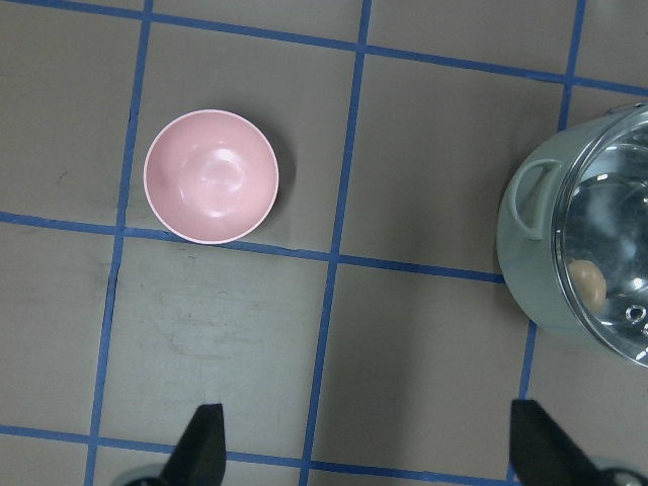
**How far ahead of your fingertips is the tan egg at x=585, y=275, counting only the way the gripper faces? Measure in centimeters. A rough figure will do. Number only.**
34

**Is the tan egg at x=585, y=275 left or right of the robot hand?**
right

